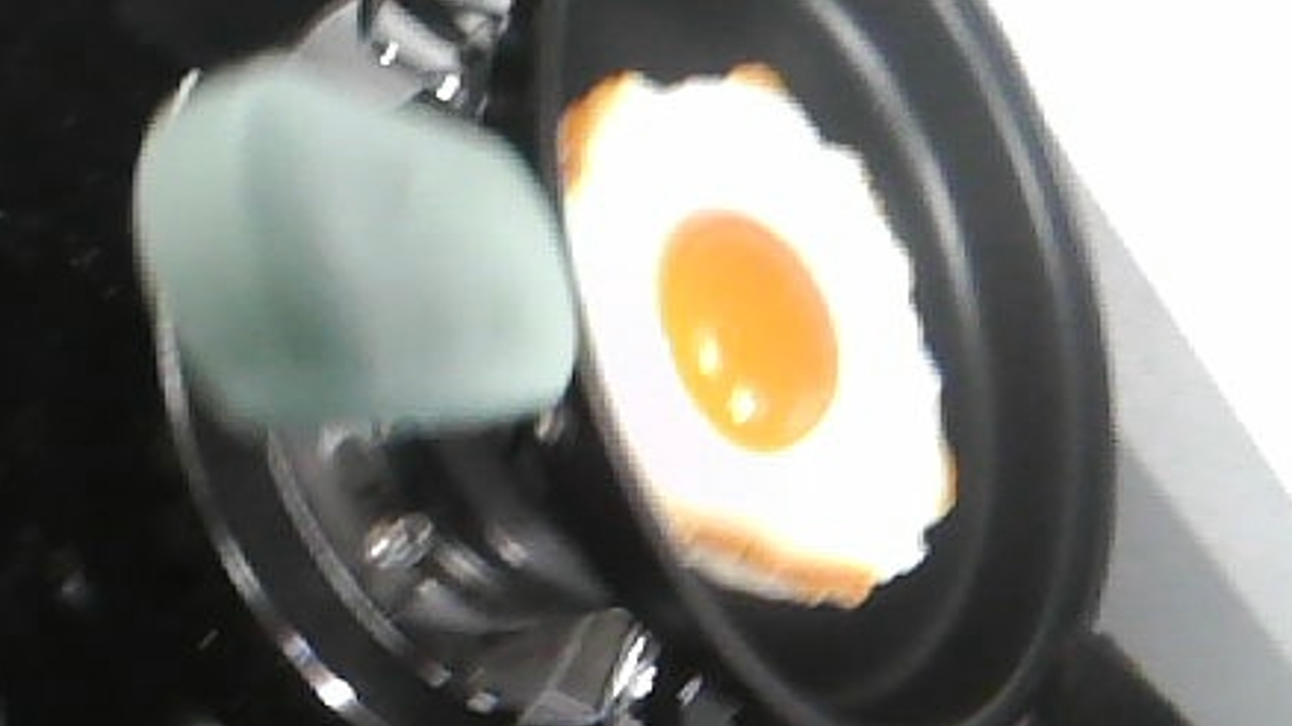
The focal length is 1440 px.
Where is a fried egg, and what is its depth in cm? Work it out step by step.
Position in the image: (738, 258)
Opposite edges: (691, 81), (827, 600)
Apparent size = sqrt((827 - 691)^2 + (600 - 81)^2) = 537 px
True size ≈ 9.1 cm
Distance from the camera = focal length * true size / apparent size = 1440 * 9.1 / 537 = 24.4 cm
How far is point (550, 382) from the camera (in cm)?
15.9
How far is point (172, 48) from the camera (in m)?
0.234
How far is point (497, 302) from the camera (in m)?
0.146
